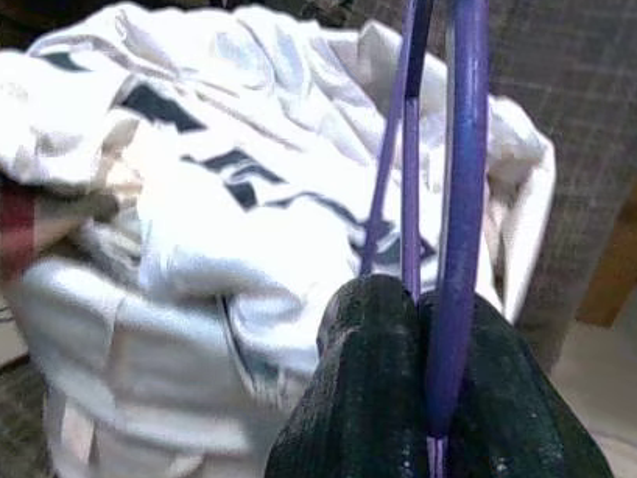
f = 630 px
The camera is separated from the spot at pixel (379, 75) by 54.9 cm.
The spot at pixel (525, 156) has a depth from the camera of 41.9 cm.
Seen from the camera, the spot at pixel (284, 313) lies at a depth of 26.9 cm.
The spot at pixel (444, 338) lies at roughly 6.4 cm from the camera.
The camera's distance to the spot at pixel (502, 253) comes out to 40.3 cm.
